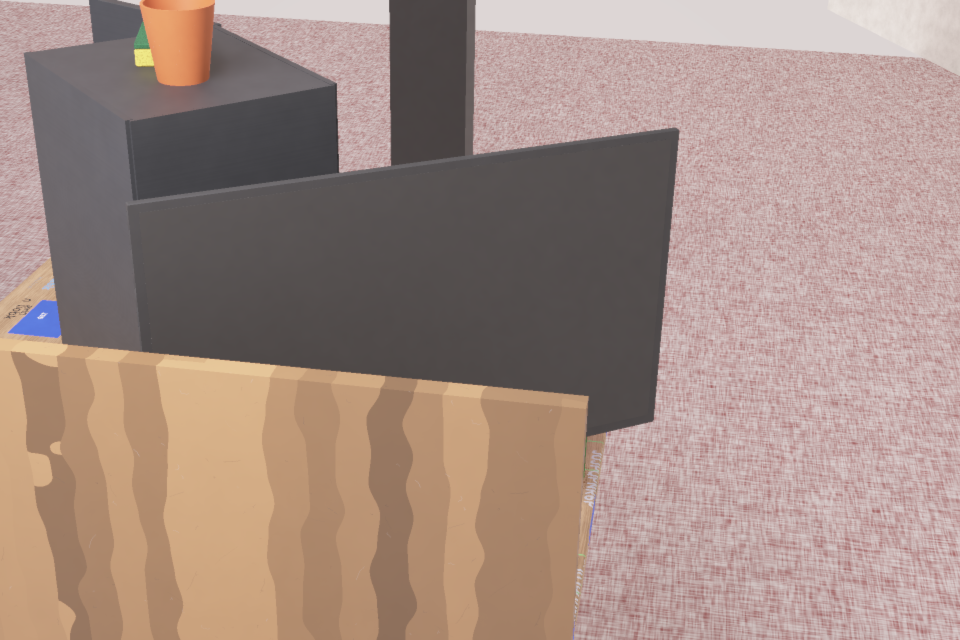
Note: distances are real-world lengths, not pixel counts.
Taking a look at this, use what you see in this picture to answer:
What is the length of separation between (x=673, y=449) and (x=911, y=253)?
4.535 feet

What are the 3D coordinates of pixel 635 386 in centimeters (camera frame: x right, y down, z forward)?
(17.1, 7.3, 148.9)

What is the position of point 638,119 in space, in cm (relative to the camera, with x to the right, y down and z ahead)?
(58.7, -74.3, 501.9)

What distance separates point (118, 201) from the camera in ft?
4.43

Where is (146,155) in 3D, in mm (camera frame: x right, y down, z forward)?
(-321, -158, 1303)

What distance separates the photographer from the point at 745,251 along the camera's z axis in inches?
154.93

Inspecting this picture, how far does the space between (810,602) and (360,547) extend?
1567mm

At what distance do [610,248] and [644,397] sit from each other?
0.20 meters

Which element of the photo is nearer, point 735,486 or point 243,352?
point 243,352

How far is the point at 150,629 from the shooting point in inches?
47.49

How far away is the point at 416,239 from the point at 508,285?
0.392ft

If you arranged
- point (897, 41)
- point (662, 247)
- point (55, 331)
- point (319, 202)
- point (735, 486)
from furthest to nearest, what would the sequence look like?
point (897, 41)
point (735, 486)
point (55, 331)
point (662, 247)
point (319, 202)

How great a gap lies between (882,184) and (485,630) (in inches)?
143.06

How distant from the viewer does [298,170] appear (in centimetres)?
141.1

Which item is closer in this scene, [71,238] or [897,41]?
[71,238]

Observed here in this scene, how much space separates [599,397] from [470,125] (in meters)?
2.31

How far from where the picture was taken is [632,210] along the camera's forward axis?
1387mm

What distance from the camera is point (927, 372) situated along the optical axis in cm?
329.3

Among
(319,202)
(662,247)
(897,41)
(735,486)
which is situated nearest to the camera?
(319,202)

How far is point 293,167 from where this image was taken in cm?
140.6

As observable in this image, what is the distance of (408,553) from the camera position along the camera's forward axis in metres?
1.12

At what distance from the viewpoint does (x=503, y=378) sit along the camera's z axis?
1.41 meters
